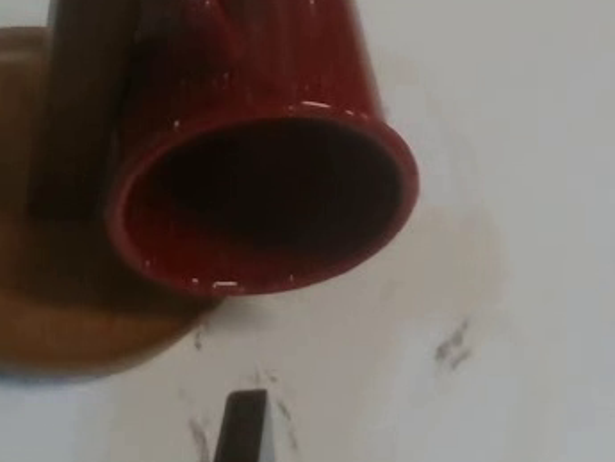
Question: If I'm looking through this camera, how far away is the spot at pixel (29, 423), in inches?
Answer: 14.5

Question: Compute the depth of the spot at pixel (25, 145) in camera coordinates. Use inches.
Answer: 16.0

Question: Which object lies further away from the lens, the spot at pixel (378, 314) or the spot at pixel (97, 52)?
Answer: spot at pixel (378, 314)

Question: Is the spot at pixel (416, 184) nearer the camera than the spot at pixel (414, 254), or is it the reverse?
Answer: spot at pixel (416, 184)

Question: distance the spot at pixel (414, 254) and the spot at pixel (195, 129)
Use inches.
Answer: 6.8

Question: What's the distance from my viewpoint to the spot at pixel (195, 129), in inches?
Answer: 11.7

